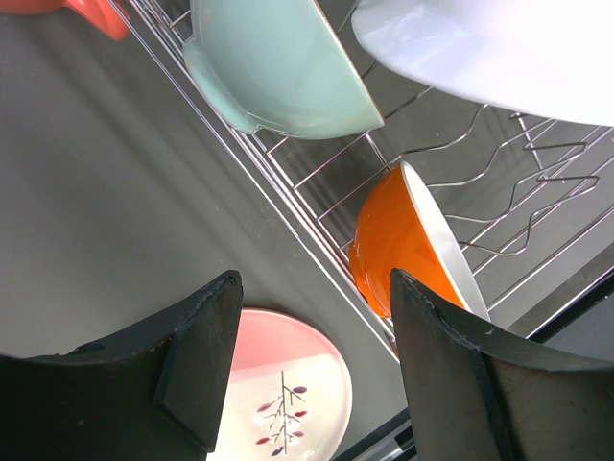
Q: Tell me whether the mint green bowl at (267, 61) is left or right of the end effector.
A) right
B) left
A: B
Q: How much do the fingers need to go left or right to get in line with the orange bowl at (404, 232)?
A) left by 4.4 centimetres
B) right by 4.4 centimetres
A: B
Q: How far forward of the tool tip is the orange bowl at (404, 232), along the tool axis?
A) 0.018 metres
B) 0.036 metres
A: B
